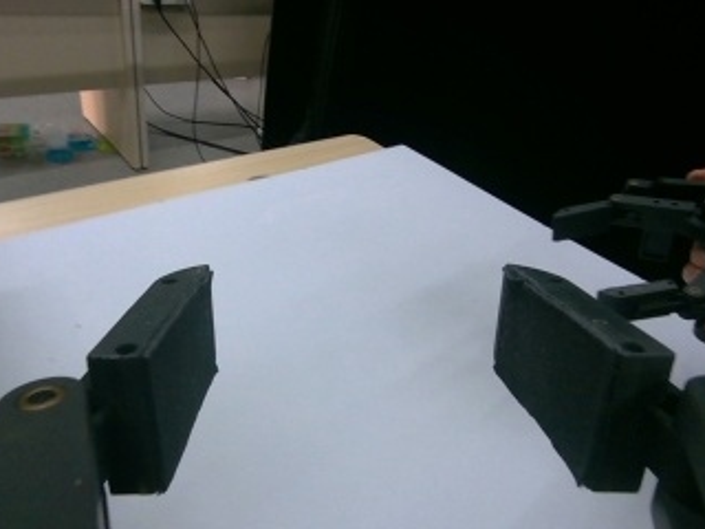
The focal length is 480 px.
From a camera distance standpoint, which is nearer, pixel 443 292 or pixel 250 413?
pixel 250 413

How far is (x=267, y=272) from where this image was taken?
1.511 ft

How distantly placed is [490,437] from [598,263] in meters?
0.362

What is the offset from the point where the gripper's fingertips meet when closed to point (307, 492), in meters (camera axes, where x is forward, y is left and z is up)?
(0.186, 0.030, -0.137)

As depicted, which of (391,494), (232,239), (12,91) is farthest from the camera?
(12,91)

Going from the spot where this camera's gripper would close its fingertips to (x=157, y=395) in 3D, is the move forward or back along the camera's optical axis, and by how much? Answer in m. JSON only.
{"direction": "back", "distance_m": 0.045}

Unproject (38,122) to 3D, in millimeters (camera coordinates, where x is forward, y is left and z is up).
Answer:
(1849, 1277, 579)

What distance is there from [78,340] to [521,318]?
34.6cm

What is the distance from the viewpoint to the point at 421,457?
342mm

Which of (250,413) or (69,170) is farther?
(69,170)

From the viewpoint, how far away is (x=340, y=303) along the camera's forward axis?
1.482 ft

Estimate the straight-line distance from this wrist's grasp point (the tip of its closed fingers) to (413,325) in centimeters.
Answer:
34.7

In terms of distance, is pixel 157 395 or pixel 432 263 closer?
pixel 157 395

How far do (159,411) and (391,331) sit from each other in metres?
0.376

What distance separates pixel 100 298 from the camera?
1.248 ft

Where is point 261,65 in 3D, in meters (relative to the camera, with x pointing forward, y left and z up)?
(1.867, 0.363, 0.789)

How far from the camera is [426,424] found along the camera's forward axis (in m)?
0.366

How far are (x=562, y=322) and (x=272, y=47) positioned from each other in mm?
1569

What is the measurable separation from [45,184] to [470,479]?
1711mm

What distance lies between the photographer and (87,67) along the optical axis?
4.883 feet

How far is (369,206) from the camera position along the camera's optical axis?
61.4 centimetres

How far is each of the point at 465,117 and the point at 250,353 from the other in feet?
3.227

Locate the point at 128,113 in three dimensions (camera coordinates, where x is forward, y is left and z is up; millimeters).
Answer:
(1644, 796, 537)

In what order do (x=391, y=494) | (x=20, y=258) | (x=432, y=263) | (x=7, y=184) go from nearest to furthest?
(x=391, y=494) < (x=20, y=258) < (x=432, y=263) < (x=7, y=184)

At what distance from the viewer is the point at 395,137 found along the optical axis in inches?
54.41

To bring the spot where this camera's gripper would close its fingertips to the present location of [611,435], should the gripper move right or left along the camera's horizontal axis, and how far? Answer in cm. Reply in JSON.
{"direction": "right", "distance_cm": 3.7}

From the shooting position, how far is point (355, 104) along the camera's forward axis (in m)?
1.484
